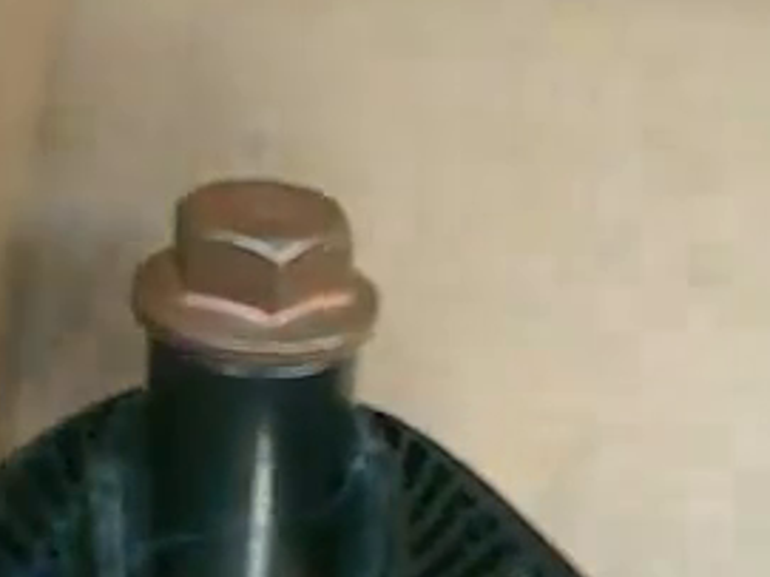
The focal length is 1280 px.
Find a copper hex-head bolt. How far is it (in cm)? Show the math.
Location: (257, 282)
Opposite edges: (140, 272), (356, 272)
Size in the image = 356 - 140 = 216 px
Real size ≈ 1.8 cm
Depth = focal length × real size / size in the image = 1280 × 1.8 / 216 = 10.7 cm
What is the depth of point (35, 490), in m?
0.106
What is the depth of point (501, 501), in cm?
10.8
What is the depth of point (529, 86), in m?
0.133
